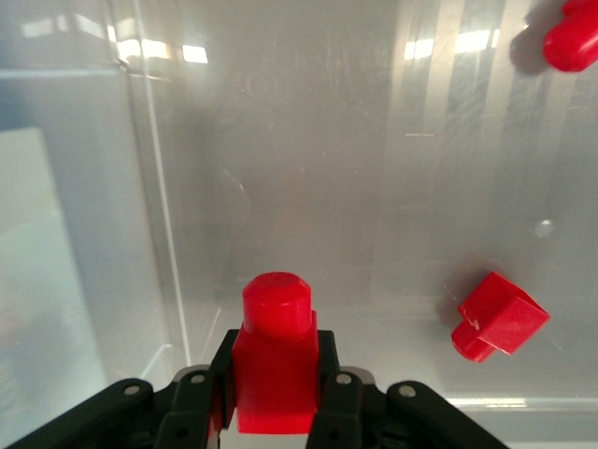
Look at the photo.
[request] Along the viewing direction, how far away is the red block located at (x=276, y=359) (cm)?
[reply] 13.1
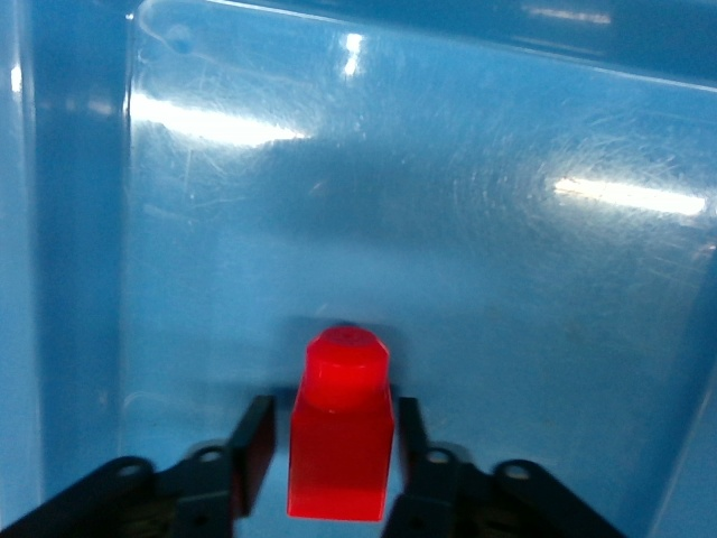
[request] Along the viewing direction, how far away is the red block located at (x=342, y=430) (cm)?
[reply] 13.1
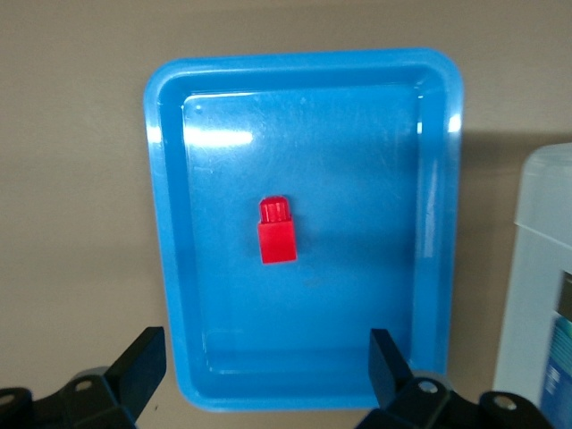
[request] Along the viewing direction, how far away is the block located at (x=276, y=231) (cm)?
[reply] 30.5
